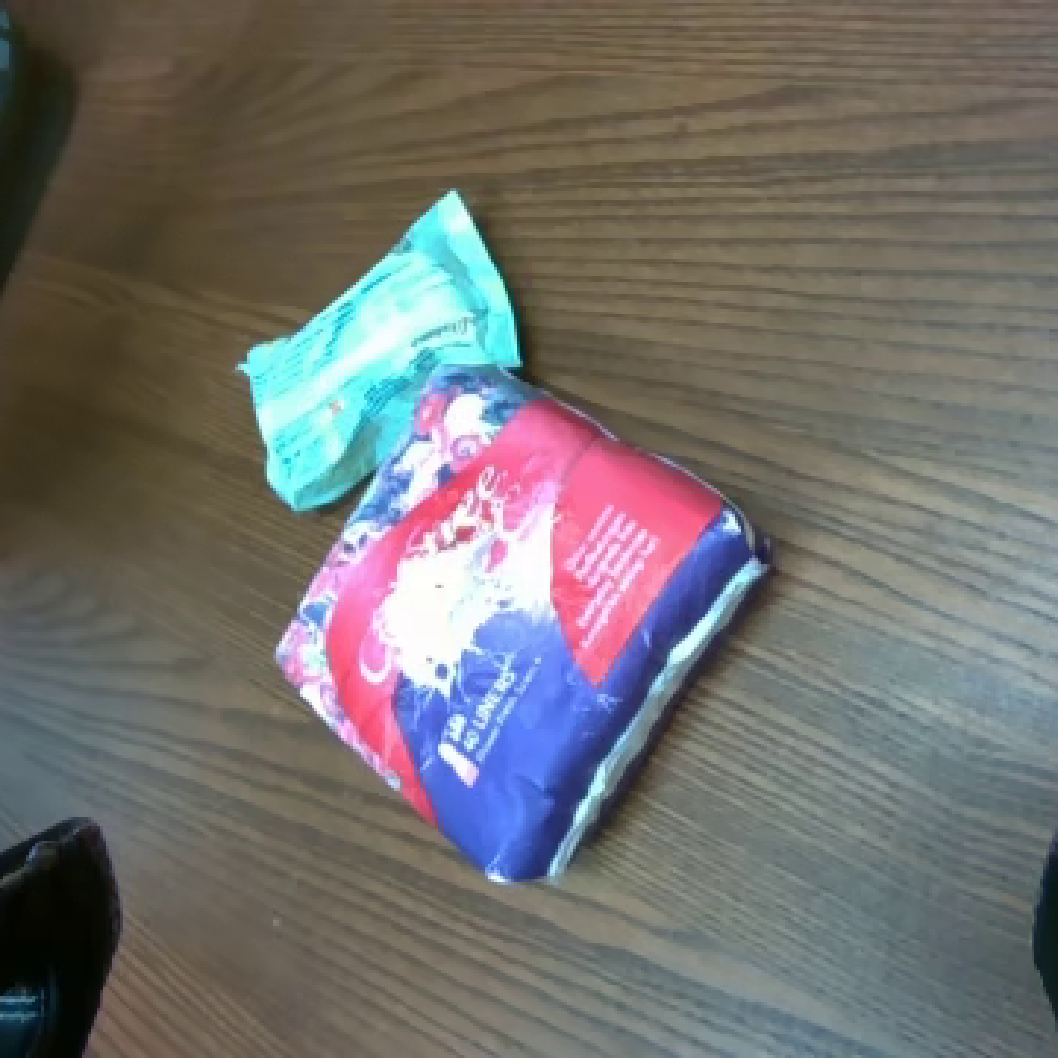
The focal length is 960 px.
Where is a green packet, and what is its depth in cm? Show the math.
Pixel: (424, 312)
Edges: (264, 440), (494, 271)
Size in pixels = sqrt((494 - 264)^2 + (440 - 271)^2) = 285 px
Actual size: about 11.6 cm
Distance = focal length * actual size / size in pixels = 960 * 11.6 / 285 = 39.1 cm
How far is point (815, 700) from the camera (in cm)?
29.7
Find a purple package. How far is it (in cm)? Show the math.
Pixel: (542, 571)
Edges: (389, 781), (619, 444)
Size in pixels = sqrt((619 - 389)^2 + (781 - 444)^2) = 408 px
Actual size: about 13.1 cm
Distance = focal length * actual size / size in pixels = 960 * 13.1 / 408 = 30.8 cm
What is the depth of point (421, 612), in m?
0.300
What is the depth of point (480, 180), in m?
0.398
